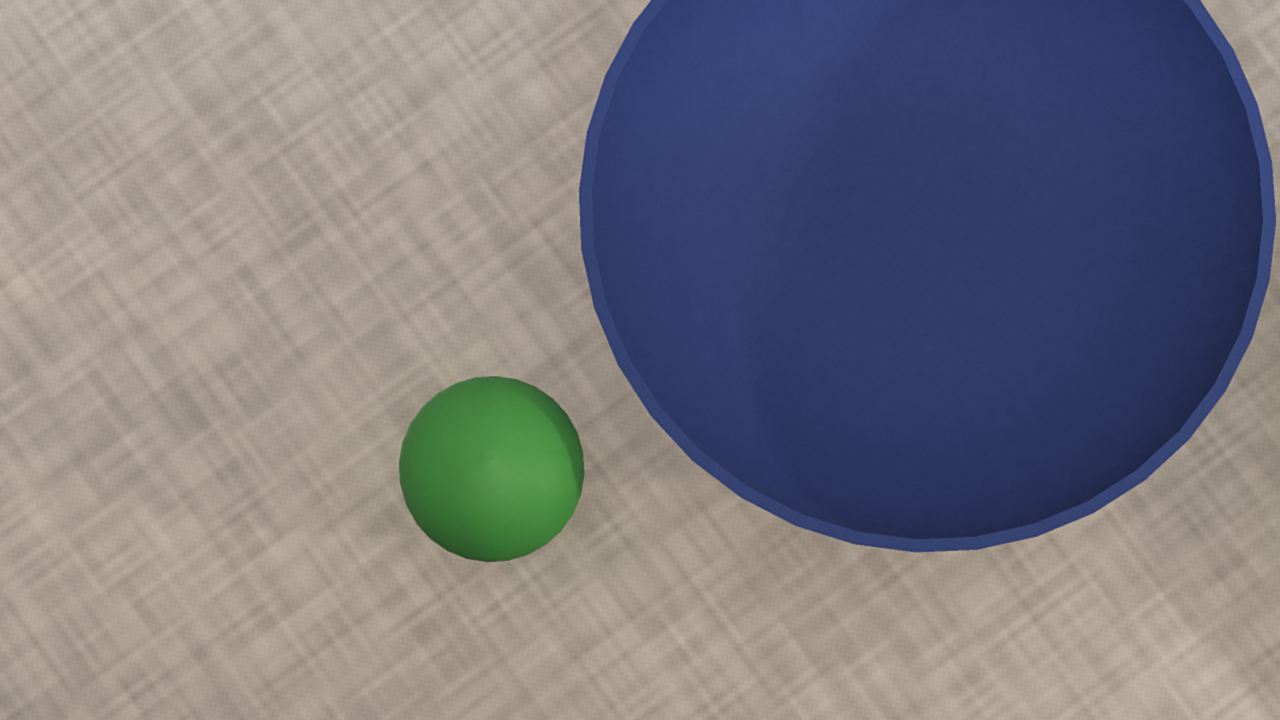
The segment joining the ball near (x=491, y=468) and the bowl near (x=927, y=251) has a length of 12.3 centimeters.
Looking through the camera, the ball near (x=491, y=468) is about 104.8 centimeters away.
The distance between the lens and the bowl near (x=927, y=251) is 109.6 centimeters.
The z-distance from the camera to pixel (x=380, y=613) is 108.5 centimeters.
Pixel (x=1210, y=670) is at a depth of 108.4 centimeters.
